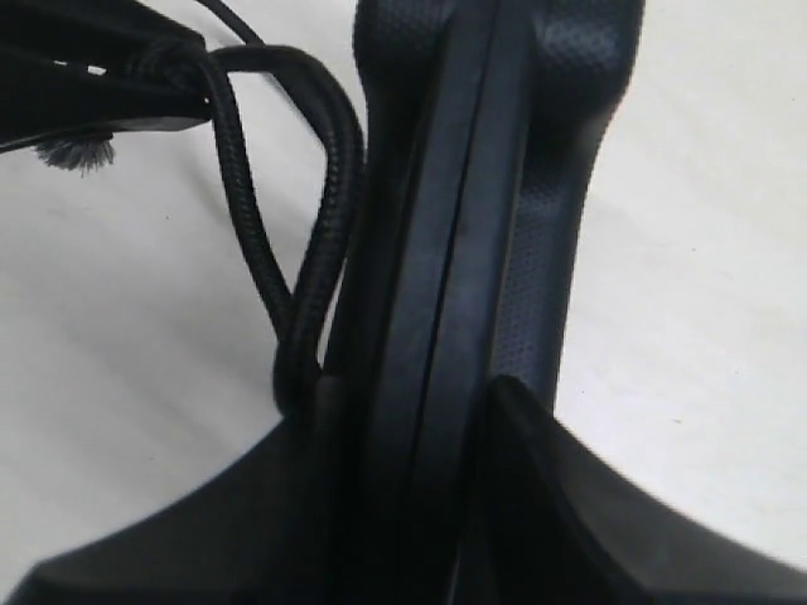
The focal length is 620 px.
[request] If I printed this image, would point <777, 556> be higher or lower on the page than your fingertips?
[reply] lower
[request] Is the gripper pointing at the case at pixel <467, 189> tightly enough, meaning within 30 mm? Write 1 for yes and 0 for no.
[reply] 0
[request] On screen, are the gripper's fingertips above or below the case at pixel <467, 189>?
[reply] below
